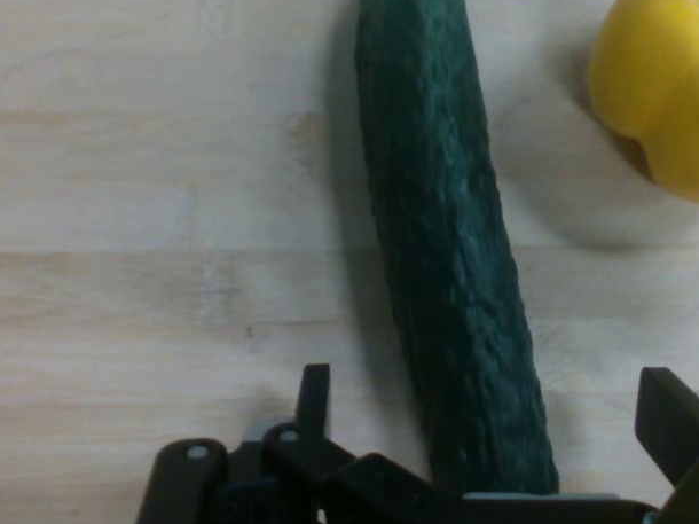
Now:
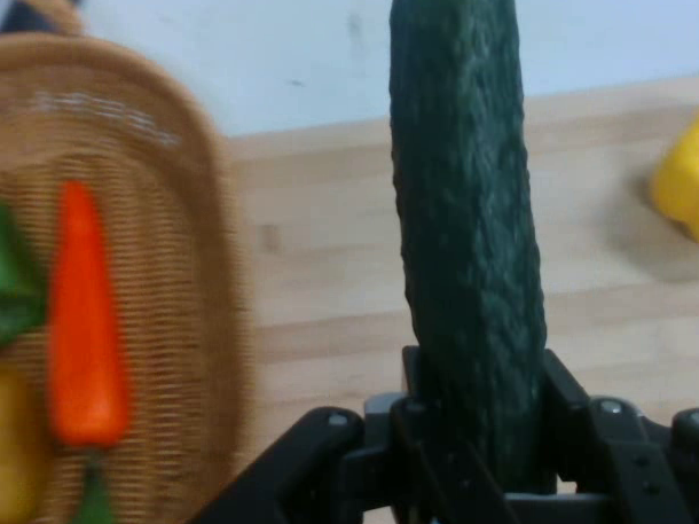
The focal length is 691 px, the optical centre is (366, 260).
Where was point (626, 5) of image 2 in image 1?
out of view
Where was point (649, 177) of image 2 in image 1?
[585, 51]
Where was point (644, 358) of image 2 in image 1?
hidden
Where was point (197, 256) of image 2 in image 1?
out of view
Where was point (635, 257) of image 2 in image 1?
[540, 197]
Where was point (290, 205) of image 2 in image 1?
out of view
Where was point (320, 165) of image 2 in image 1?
out of view
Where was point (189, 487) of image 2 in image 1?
out of view
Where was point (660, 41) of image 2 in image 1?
out of view
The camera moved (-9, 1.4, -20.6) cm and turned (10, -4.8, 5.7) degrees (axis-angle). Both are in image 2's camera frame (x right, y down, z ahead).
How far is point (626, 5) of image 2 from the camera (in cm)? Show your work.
Match in image 1: out of view, so can't triangulate
Depth ≈ 48.3 cm
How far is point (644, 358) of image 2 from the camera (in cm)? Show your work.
Match in image 1: hidden, so can't triangulate
Depth ≈ 41.8 cm
